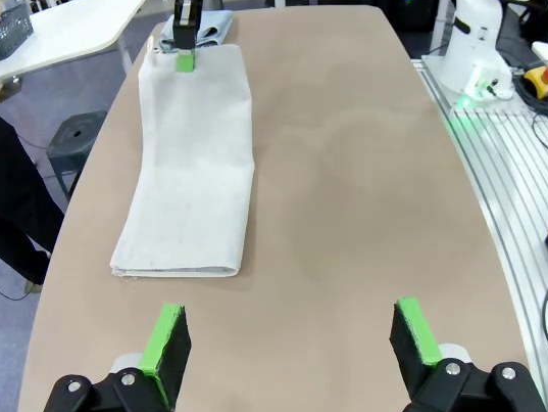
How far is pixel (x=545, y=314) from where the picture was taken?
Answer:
0.48 meters.
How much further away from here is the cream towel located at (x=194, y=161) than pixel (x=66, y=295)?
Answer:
0.11 meters.
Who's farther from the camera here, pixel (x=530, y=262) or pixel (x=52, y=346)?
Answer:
Pixel (x=530, y=262).
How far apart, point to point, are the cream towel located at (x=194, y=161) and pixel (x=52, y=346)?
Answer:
0.32 meters.
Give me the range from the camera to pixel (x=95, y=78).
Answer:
2.47 meters.
